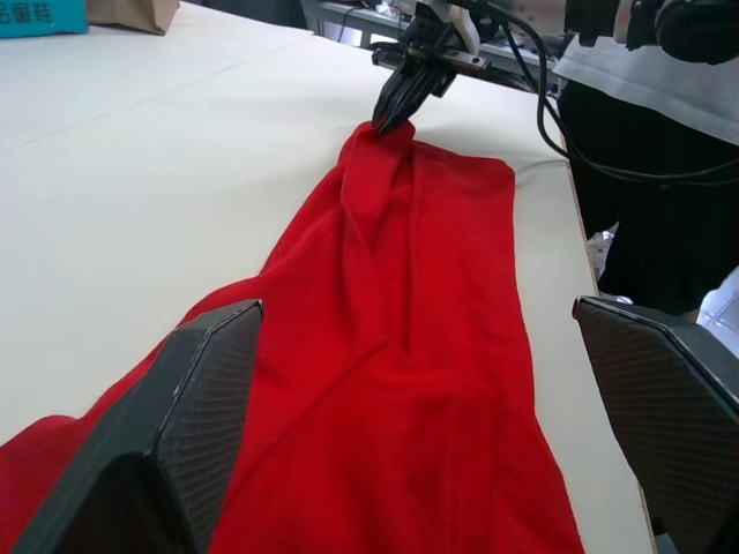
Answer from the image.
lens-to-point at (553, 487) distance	7 inches
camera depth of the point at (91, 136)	14 inches
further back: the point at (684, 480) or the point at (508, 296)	the point at (508, 296)
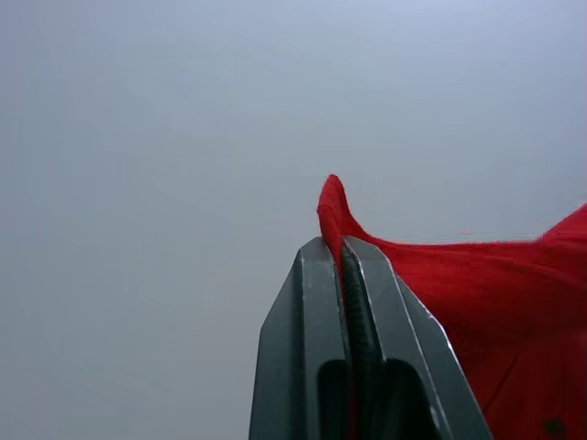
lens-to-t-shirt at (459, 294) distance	4 inches
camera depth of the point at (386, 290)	3 inches
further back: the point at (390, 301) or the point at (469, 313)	the point at (469, 313)
